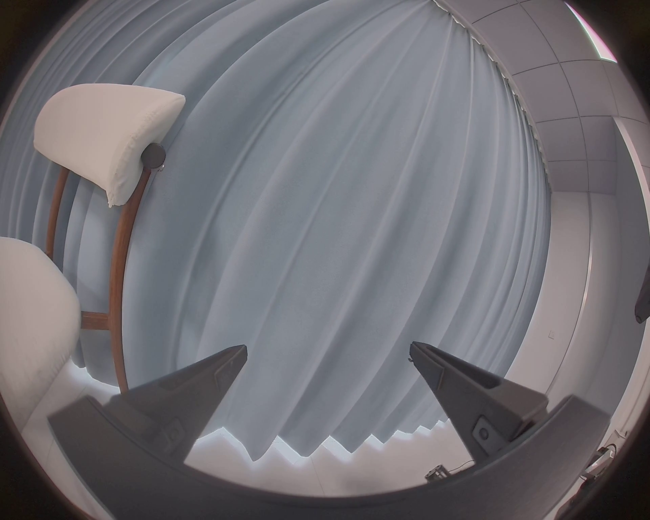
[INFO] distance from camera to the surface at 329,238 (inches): 14
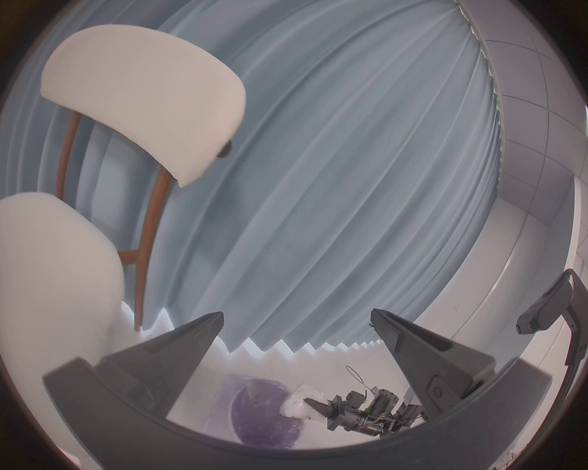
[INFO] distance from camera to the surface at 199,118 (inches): 5
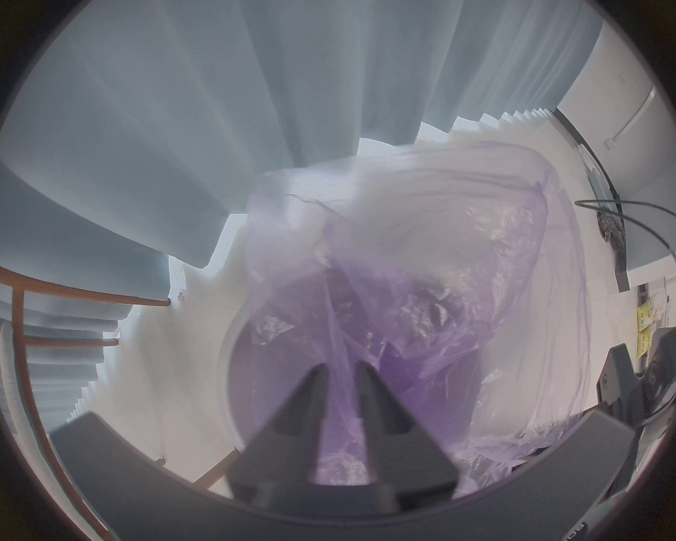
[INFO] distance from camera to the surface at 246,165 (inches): 9
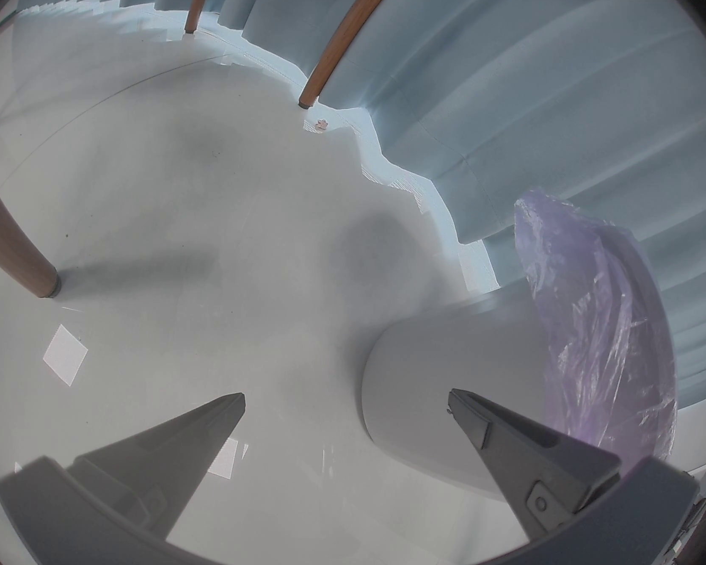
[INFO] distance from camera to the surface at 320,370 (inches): 8
